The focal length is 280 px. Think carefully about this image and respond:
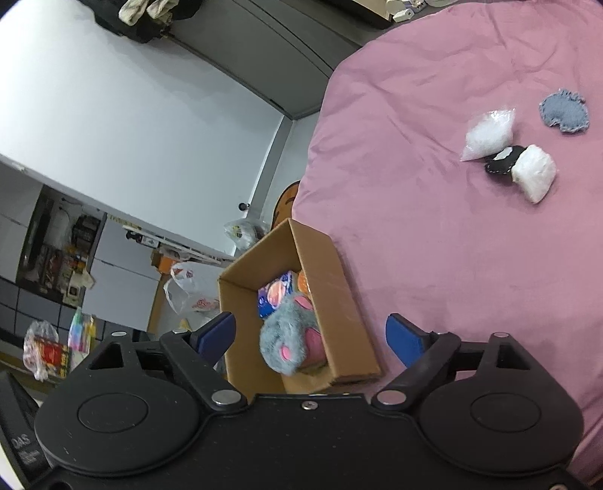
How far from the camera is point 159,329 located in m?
2.066

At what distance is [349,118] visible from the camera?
1.449ft

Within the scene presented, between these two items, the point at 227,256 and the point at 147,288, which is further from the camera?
the point at 147,288

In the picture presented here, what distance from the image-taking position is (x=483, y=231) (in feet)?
0.788

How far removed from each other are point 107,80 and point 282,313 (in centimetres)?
132.3

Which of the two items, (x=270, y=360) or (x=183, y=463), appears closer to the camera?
(x=183, y=463)

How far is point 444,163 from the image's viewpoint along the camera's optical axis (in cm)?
29.4

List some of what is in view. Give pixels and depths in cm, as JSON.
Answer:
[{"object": "grey plush", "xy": [288, 341], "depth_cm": 29.8}]

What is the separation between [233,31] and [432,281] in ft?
4.380

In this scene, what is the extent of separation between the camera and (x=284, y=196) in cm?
135.9

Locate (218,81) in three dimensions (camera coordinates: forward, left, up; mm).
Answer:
(1247, 483, 887)

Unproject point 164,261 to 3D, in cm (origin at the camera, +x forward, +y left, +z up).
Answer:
(168.8, 95.4, -7.8)

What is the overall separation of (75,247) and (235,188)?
1.781 meters

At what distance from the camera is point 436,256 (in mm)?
273

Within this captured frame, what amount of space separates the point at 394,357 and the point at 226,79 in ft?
5.030

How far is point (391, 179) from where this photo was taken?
34.9cm

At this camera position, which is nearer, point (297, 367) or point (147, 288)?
point (297, 367)

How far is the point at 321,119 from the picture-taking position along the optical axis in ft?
1.671
